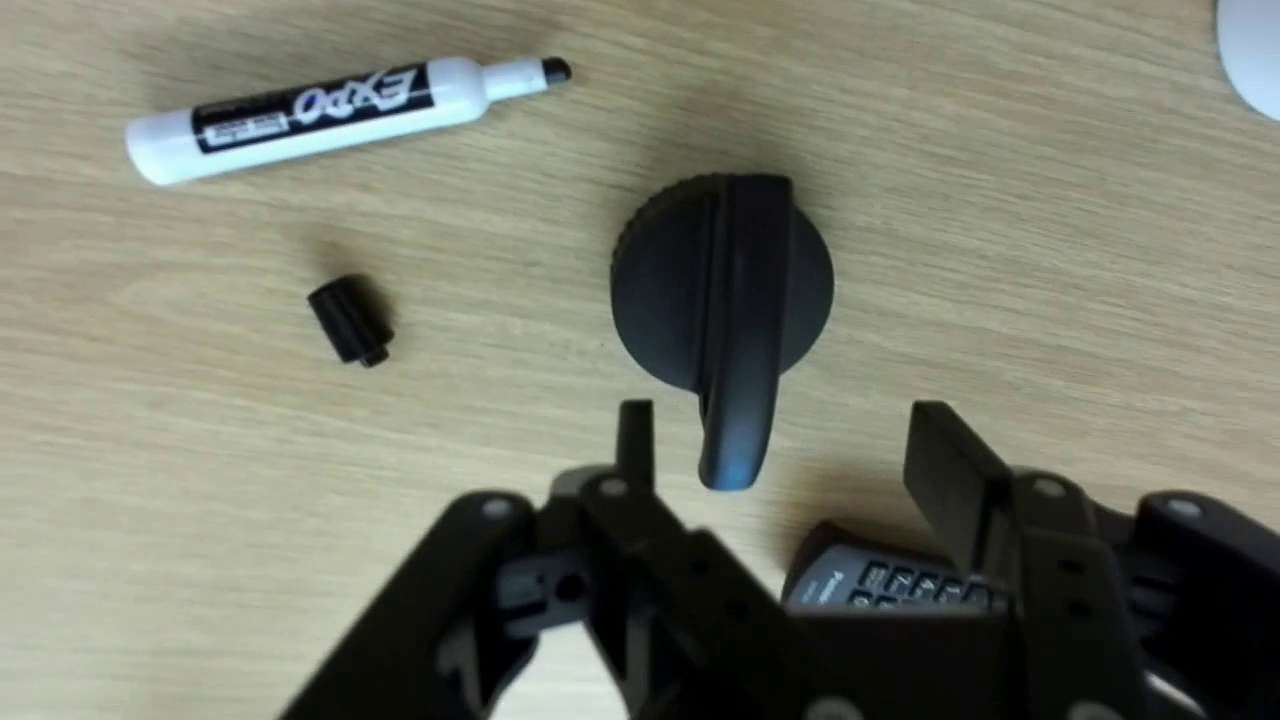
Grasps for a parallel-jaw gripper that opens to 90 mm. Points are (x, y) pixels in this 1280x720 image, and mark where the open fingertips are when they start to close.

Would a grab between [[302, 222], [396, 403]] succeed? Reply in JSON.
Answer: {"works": true}

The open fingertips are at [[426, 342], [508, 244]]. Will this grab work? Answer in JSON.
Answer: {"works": false, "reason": "misses"}

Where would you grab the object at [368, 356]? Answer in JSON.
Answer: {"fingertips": [[310, 344], [401, 291]]}

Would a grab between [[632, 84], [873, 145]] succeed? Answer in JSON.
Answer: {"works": false, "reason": "slips"}

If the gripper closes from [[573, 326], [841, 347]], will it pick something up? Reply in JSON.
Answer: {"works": true}

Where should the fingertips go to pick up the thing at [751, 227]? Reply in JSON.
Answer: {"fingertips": [[597, 285], [829, 331]]}

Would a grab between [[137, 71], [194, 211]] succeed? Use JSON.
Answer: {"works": false, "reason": "off_balance"}

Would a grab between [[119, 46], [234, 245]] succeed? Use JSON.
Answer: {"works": false, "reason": "off_balance"}

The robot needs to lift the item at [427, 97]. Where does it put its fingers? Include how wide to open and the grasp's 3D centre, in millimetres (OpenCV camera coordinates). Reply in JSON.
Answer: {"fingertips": [[333, 31], [385, 174]], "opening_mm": 40, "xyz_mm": [-81, -73, 209]}

